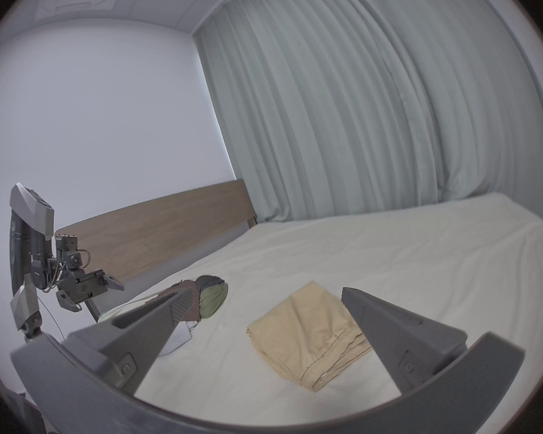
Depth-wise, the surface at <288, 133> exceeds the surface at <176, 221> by 7.1 in.
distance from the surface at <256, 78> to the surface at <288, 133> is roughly 22.9 in
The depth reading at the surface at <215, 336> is 15.6 in.
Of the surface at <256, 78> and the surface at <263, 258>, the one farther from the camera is the surface at <256, 78>.
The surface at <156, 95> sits 36.6 in from the camera.
